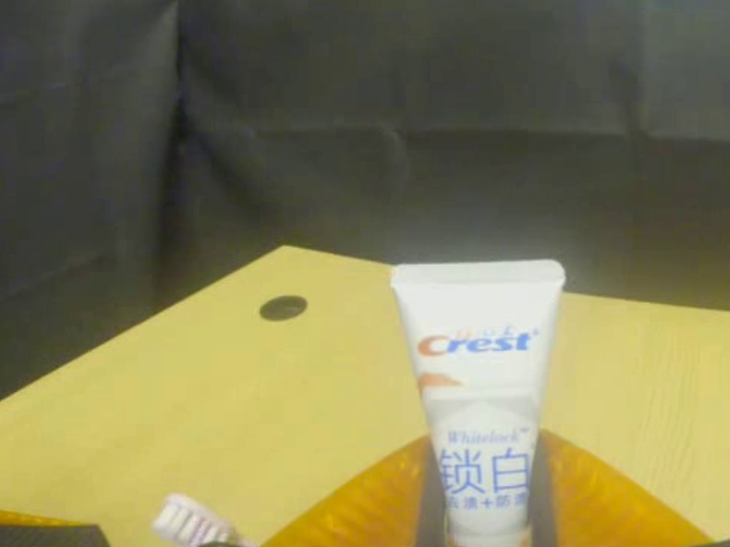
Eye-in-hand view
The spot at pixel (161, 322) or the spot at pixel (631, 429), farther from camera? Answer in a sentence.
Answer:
Ranking the spot at pixel (161, 322) and the spot at pixel (631, 429) by depth, the farther comes out as the spot at pixel (161, 322).
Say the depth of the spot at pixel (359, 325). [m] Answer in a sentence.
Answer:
Relative to the camera, the spot at pixel (359, 325) sits at a depth of 0.480 m.
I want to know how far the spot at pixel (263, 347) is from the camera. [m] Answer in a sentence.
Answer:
The spot at pixel (263, 347) lies at roughly 0.465 m from the camera.
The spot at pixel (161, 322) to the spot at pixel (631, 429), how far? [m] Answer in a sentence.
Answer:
In the real scene, the spot at pixel (161, 322) and the spot at pixel (631, 429) are separated by 0.486 m, point to point.
